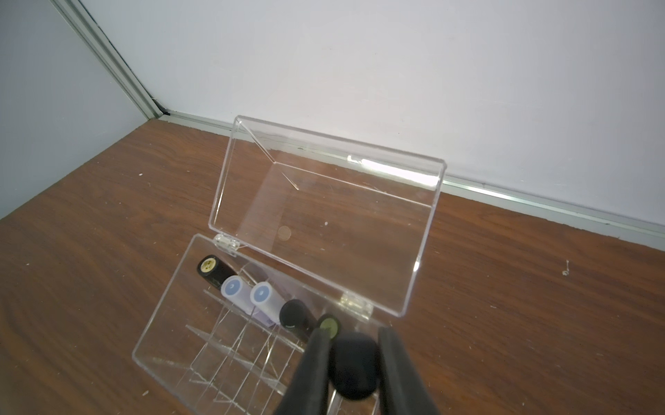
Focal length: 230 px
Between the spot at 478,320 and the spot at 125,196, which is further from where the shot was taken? the spot at 125,196
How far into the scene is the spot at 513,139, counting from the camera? 273 millimeters
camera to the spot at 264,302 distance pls 178 millimeters
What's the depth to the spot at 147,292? 289 millimeters
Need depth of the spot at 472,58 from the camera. 238 millimeters
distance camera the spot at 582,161 254 millimeters
